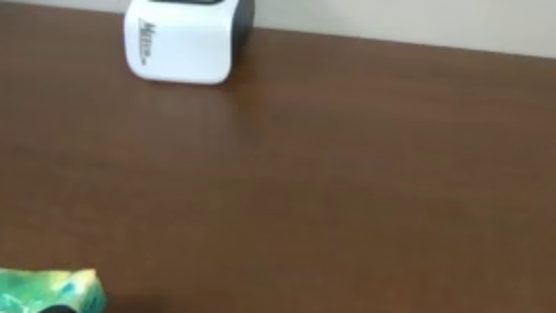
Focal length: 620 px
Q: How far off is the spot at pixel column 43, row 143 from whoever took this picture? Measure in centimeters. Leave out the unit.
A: 48.1
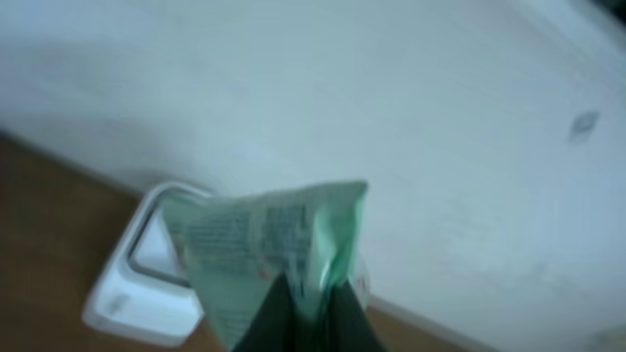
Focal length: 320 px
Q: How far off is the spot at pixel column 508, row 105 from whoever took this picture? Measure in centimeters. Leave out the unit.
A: 26.1
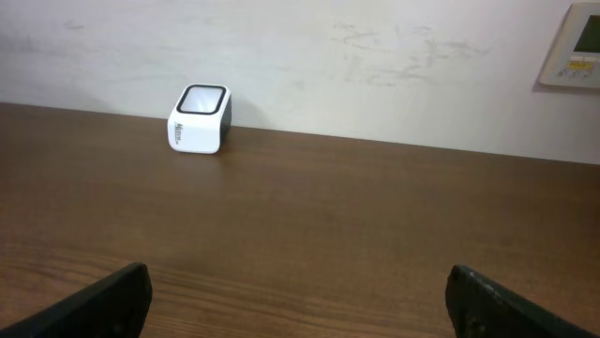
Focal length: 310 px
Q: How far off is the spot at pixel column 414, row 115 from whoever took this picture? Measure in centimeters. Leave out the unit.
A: 59.1
